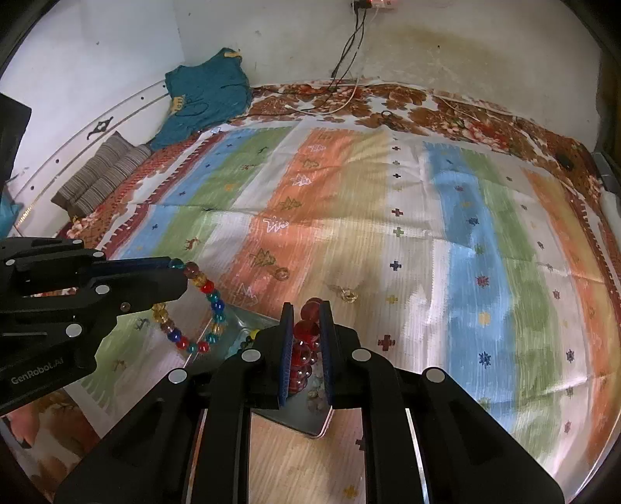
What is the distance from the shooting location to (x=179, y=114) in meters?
0.72

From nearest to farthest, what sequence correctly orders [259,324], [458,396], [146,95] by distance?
[458,396] < [259,324] < [146,95]

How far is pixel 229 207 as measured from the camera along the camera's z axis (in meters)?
0.42

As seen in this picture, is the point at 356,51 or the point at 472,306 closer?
the point at 472,306

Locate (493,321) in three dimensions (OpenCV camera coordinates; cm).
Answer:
(24.7, 9.1, 24.1)

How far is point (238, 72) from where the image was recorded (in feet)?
2.73

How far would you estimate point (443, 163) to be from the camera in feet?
1.54

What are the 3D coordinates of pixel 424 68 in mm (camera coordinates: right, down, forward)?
(441, -718, 633)

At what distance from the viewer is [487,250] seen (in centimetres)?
30.6

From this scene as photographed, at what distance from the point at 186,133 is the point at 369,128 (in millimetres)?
643

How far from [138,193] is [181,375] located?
673 mm

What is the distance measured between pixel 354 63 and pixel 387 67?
0.13 m

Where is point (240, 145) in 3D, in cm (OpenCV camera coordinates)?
(-19.2, -30.2, 59.7)

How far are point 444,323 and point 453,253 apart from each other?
0.11 meters

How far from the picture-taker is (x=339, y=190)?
0.43m

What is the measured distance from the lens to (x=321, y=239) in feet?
1.18

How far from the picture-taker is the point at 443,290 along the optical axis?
0.28 meters

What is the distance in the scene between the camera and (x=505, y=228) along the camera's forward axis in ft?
1.10

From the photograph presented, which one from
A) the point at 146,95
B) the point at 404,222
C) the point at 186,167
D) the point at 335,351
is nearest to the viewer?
the point at 335,351

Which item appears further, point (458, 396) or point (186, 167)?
point (186, 167)

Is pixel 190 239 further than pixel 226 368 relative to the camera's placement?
Yes

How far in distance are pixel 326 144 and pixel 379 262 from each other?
0.36 m

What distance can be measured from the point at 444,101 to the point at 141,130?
1241 mm
